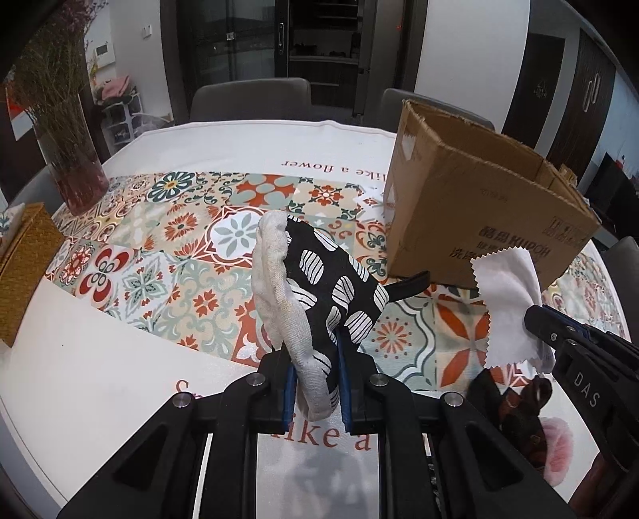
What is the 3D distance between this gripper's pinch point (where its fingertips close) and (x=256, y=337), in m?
0.103

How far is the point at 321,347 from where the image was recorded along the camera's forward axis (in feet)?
0.308

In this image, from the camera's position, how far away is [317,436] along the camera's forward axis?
0.163m

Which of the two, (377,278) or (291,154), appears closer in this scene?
(377,278)

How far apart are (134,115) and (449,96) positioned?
2076mm

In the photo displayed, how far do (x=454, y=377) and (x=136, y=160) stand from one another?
29.58 inches

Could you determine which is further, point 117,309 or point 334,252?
point 117,309

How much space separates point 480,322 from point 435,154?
0.191 m

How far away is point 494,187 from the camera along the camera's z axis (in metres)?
0.145

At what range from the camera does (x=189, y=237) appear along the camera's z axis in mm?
283

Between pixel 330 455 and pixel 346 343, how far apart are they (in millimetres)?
125

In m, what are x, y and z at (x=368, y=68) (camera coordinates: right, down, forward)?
(0.324, -1.268, 1.121)

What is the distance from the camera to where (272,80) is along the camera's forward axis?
1.725 ft

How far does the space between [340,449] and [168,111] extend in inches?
79.71

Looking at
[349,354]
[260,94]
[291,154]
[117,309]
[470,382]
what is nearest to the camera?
[349,354]

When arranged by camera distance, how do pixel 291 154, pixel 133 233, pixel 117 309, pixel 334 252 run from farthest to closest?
pixel 291 154
pixel 133 233
pixel 117 309
pixel 334 252

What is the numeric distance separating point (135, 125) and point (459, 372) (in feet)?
6.961

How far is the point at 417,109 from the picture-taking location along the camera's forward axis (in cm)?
22.6

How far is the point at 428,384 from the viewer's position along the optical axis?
19.0 centimetres

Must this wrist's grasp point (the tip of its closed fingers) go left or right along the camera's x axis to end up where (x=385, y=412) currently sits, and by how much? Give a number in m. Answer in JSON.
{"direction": "right", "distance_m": 0.021}

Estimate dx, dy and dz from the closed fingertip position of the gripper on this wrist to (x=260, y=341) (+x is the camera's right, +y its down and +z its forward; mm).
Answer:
(-51, 29, 81)

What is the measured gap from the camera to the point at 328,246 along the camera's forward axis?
0.417 ft

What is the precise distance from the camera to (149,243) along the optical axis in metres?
0.281

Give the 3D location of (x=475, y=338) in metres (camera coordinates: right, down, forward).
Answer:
(0.169, 0.071, 0.216)

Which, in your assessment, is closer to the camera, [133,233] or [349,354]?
[349,354]

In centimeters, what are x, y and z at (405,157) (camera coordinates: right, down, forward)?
(8.8, -11.4, 21.4)

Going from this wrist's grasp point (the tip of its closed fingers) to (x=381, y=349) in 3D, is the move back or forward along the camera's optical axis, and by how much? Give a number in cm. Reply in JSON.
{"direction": "forward", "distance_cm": 8.1}
